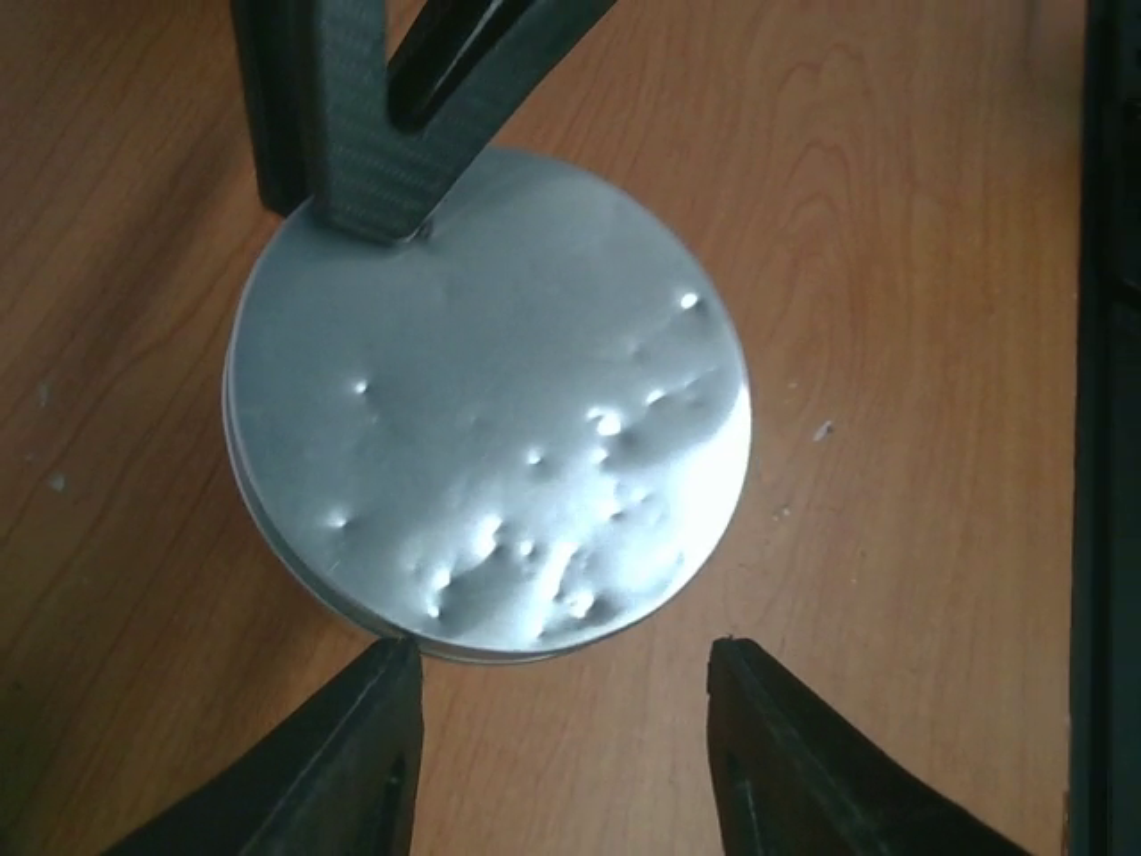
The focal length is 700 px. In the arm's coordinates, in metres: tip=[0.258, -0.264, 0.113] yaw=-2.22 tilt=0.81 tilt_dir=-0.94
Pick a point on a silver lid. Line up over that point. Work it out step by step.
Silver lid: at (489, 414)
Spot straight below the gripper: (458, 677)
Gap right in the image ≈ -0.013 m (measured parallel to the ground, though from here the point appears right of the landing spot)
Gap up in the image ≈ 0.038 m
Image right, in the arm's axes = (cos(yaw), sin(yaw)) = (cos(-2.22), sin(-2.22)) = (-0.605, -0.797)
Image up, in the arm's axes = (-sin(yaw), cos(yaw)) = (0.797, -0.605)
Move = gap right * image right + gap up * image up = -0.013 * (-0.605, -0.797) + 0.038 * (0.797, -0.605) = (0.038, -0.013) m
New position = tip + move = (0.258, -0.264) + (0.038, -0.013) = (0.296, -0.277) m
Distance to move = sqrt(0.038^2 + (-0.013)^2) = 0.040 m
Lined up before the move (within 0.02 m)? 0.040 >= 0.02, so no
